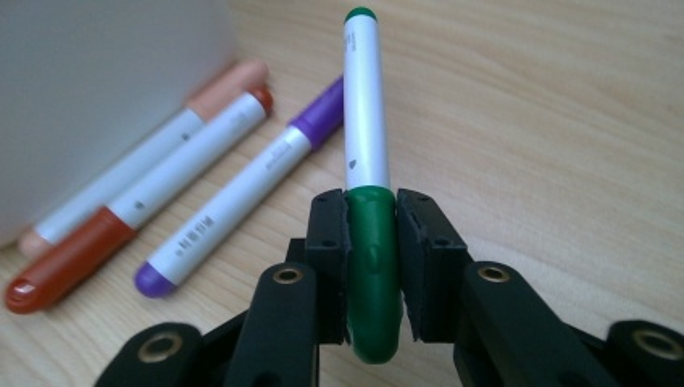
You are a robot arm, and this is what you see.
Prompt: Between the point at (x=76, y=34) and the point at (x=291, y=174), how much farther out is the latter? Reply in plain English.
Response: 44 millimeters farther.

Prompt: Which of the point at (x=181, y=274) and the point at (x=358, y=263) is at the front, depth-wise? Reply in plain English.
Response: The point at (x=358, y=263), it seems.

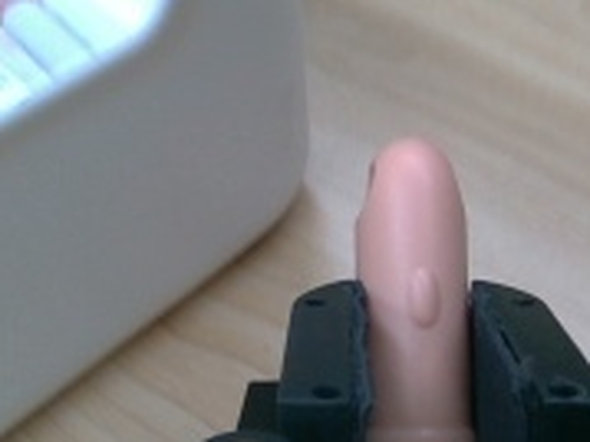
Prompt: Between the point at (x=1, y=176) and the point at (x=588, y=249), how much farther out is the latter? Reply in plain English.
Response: 71 millimeters farther.

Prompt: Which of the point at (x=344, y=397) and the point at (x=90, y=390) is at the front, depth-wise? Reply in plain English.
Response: The point at (x=344, y=397), it seems.

